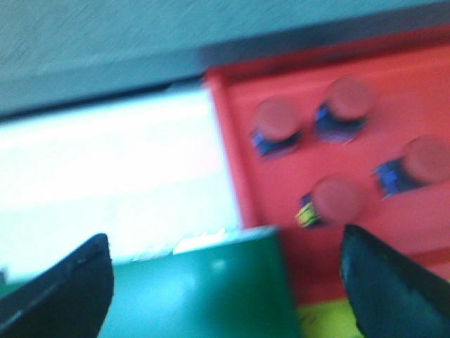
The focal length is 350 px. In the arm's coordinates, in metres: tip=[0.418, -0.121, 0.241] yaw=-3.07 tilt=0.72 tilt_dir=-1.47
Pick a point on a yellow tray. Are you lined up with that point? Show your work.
Yellow tray: at (327, 320)
Going straight down, the gripper lands at: (238, 275)
Error right in the picture ≈ 0.076 m
Error up in the picture ≈ -0.035 m
Picture right, in the arm's axes = (cos(yaw), sin(yaw)) = (cos(-3.07), sin(-3.07)) = (-0.997, -0.072)
Picture up, in the arm's axes = (-sin(yaw), cos(yaw)) = (0.072, -0.997)
Move = error right · picture right + error up · picture up = 0.076 · (-0.997, -0.072) + (-0.035) · (0.072, -0.997) = (-0.078, 0.029) m
New position = tip + move = (0.418, -0.121) + (-0.078, 0.029) = (0.340, -0.092) m
Length of the move = √((-0.078)² + 0.029²) = 0.083 m
Lined up (within 0.02 m)? 0.083 ≥ 0.02, so no
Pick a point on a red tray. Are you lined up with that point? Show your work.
Red tray: at (394, 134)
Going straight down, the gripper lands at: (238, 275)
Error right in the picture ≈ 0.159 m
Error up in the picture ≈ 0.132 m
Picture right, in the arm's axes = (cos(yaw), sin(yaw)) = (cos(-3.07), sin(-3.07)) = (-0.997, -0.072)
Picture up, in the arm's axes = (-sin(yaw), cos(yaw)) = (0.072, -0.997)
Move = error right · picture right + error up · picture up = 0.159 · (-0.997, -0.072) + 0.132 · (0.072, -0.997) = (-0.149, -0.143) m
New position = tip + move = (0.418, -0.121) + (-0.149, -0.143) = (0.269, -0.264) m
Length of the move = √((-0.149)² + (-0.143)²) = 0.207 m
Lined up (within 0.02 m)? 0.207 ≥ 0.02, so no
